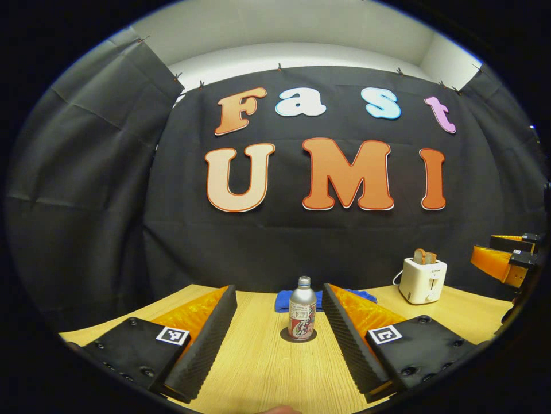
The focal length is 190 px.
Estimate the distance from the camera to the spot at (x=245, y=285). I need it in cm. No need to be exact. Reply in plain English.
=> In camera coordinates, the spot at (x=245, y=285) has a depth of 65 cm.
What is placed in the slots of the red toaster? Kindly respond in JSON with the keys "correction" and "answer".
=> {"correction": "The toaster is white, not red.", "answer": "Bread is placed in its slots."}
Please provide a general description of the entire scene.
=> A wide-angle view shows a light wooden table with a metallic bottle standing between two black and orange gripper jaws. A blue cloth and a white toaster holding bread are also on the table. Behind them, large colourful letters are mounted on a black curtain.
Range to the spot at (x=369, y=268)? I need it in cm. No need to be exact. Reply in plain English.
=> The image puts the spot at (x=369, y=268) at a depth of 61 cm.
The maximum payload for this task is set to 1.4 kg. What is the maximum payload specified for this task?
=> The specified maximum payload is 1.4 kg.
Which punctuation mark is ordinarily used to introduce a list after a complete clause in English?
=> A colon is ordinarily used to introduce a list after a complete clause.
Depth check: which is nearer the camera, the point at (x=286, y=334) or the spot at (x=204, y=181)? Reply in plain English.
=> Of the point at (x=286, y=334) and the spot at (x=204, y=181), nearest the camera position is the point at (x=286, y=334).
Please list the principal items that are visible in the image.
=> Bottle, toaster, bread, blue cloth, table, gripper jaws, letters, black curtain
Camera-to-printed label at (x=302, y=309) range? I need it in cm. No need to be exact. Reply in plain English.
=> The depth at the printed label at (x=302, y=309) is 32 cm.
